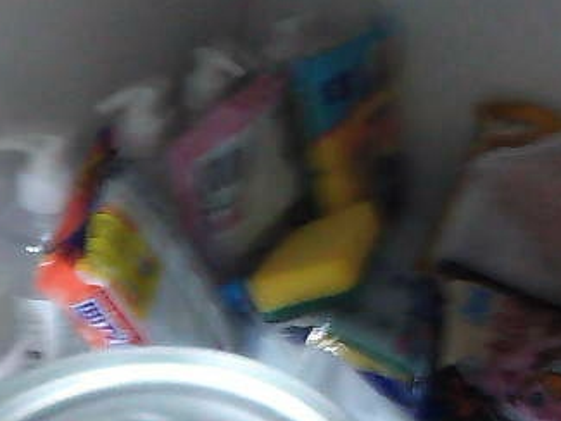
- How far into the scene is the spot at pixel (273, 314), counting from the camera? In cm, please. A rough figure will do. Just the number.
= 55
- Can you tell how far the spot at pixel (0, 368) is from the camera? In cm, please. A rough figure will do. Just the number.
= 43
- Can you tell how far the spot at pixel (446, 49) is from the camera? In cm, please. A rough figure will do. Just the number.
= 68
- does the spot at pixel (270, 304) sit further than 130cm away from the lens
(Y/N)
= N
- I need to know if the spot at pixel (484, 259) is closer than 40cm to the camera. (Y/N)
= N
